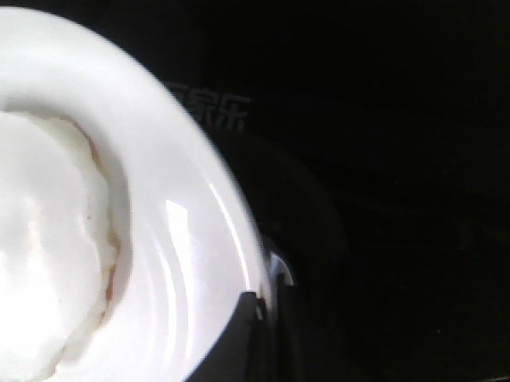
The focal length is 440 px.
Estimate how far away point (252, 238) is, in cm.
11.9
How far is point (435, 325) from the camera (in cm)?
16.0
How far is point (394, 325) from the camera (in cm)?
16.4
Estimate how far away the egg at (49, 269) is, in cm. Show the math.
Real size ~ 8.1 cm
Endpoints: (49, 119), (49, 377)
Size in pixels = 377 - 119 = 258 px
Distance from the camera = focal length * real size / size in pixels = 440 * 8.1 / 258 = 13.8 cm
